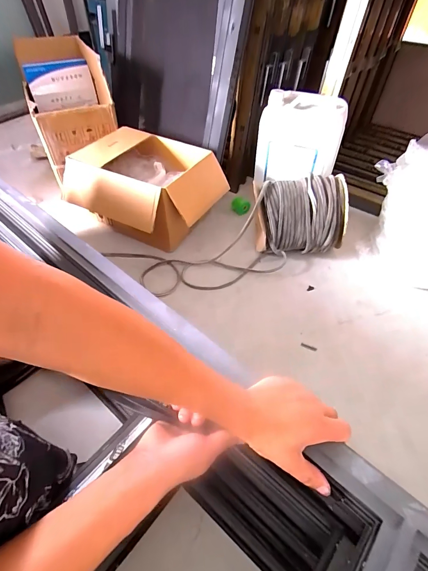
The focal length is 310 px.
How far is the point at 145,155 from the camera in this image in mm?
1243

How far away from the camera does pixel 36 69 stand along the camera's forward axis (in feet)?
4.24

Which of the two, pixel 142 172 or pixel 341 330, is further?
pixel 142 172

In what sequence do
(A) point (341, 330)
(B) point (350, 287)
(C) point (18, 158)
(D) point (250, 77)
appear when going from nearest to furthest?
(A) point (341, 330), (B) point (350, 287), (D) point (250, 77), (C) point (18, 158)

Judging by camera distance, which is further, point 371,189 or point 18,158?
point 18,158

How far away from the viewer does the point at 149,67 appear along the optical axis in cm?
135.5

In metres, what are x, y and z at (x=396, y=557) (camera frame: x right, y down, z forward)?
(0.174, 0.258, 0.296)

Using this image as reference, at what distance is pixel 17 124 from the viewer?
68.85 inches

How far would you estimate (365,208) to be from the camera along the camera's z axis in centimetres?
123.0

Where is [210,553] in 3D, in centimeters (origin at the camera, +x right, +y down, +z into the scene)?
(-0.6, 50.1, 58.3)

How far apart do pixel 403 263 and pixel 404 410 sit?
493 millimetres

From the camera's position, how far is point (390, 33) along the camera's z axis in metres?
1.39

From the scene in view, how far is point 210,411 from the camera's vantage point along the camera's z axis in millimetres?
306

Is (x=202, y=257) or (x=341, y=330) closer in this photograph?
(x=341, y=330)

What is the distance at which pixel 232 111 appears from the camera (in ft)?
3.86

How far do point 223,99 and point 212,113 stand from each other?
0.216 feet

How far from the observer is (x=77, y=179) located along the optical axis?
107.2 cm

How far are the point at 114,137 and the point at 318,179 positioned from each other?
2.440ft

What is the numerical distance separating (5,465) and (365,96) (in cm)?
182.9

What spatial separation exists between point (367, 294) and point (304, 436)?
0.78 m

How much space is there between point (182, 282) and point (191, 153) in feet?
1.71

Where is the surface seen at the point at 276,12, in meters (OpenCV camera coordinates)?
(0.215, -0.939, 1.072)

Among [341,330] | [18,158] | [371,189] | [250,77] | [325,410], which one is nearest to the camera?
[325,410]
